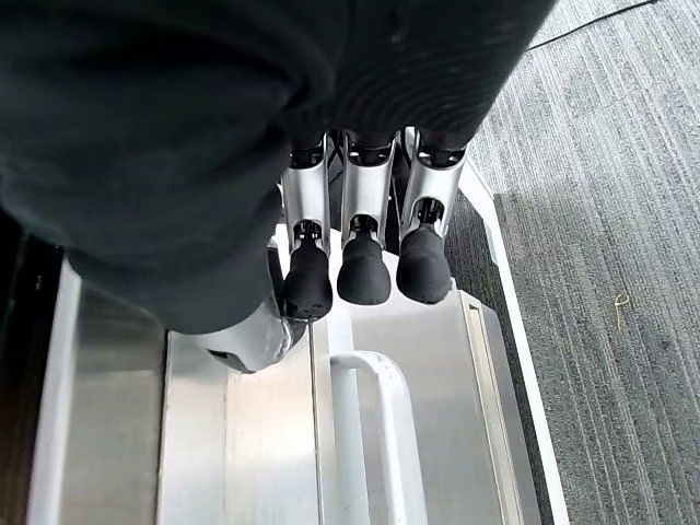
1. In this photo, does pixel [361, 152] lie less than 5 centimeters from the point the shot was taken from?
No
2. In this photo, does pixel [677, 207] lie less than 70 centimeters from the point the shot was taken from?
Yes
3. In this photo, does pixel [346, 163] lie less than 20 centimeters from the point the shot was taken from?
Yes
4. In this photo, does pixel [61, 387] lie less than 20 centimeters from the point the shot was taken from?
Yes
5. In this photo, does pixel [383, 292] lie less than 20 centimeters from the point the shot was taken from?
Yes
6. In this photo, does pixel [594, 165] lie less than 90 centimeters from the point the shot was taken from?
Yes
